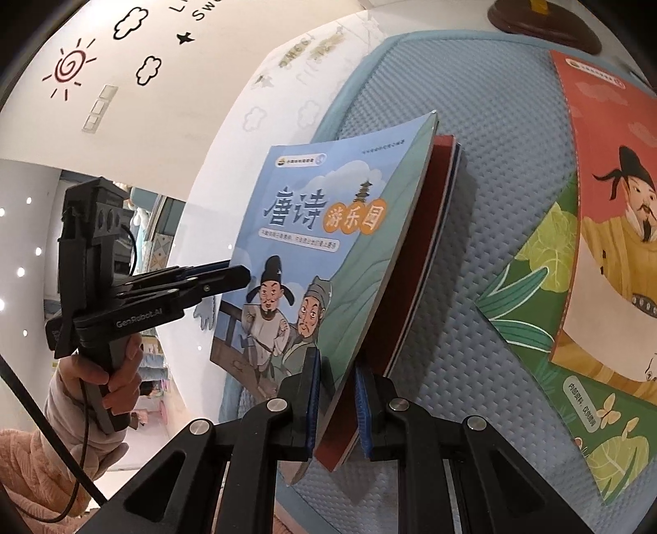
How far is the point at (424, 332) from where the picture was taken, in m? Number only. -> 0.129
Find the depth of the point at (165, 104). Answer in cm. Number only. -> 80.8
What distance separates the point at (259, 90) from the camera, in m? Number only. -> 0.362
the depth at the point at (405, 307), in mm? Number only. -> 129
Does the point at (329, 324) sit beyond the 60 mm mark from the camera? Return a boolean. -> True
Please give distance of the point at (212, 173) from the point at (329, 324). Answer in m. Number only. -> 0.419
